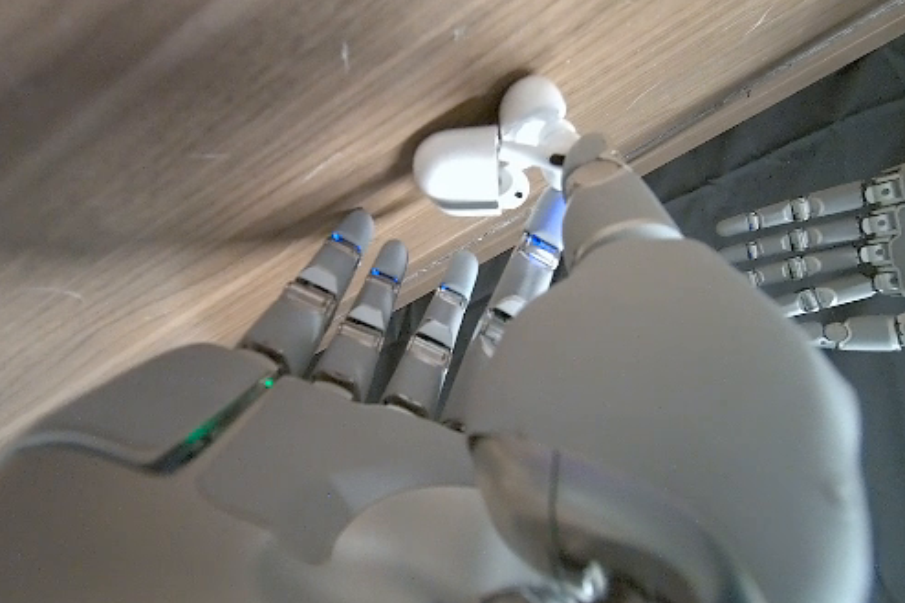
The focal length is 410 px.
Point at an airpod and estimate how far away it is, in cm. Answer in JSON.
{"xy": [469, 164], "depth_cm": 13.7}
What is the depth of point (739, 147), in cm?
61.6
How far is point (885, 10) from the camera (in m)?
0.32
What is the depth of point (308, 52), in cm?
8.4
